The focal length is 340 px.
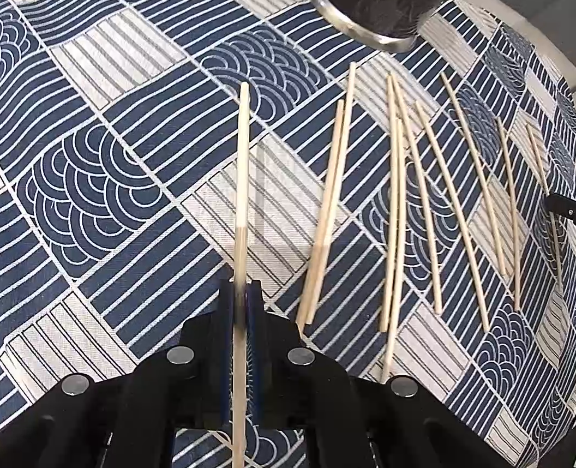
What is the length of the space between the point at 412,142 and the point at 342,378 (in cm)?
20.7

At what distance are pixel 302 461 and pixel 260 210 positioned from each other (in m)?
0.153

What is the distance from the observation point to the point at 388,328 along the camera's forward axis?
0.663 ft

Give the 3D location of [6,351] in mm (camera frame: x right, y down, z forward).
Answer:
(-149, 70, 127)

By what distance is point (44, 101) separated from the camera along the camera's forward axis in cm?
15.9

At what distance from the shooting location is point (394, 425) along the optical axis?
0.061 meters

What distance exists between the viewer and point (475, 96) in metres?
0.288

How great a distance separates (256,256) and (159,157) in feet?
0.259

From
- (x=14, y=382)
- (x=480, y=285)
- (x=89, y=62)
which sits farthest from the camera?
(x=480, y=285)

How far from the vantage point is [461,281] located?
22.9 centimetres

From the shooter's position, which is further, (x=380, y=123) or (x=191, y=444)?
(x=380, y=123)

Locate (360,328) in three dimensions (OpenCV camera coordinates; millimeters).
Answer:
(45, 57, 195)

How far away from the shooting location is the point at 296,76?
219 mm

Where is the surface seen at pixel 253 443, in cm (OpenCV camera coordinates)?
(-1.5, 11.7, 16.0)

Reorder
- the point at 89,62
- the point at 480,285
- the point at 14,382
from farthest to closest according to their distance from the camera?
the point at 480,285 > the point at 89,62 > the point at 14,382

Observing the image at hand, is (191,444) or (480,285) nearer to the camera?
(191,444)

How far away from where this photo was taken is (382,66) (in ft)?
0.819

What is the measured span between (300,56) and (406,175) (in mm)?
117

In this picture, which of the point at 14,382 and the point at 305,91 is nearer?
the point at 14,382

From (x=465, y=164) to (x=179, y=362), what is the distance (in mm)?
270

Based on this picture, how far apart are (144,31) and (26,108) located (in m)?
0.100

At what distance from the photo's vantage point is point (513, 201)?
268 millimetres

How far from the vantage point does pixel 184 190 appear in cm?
17.9
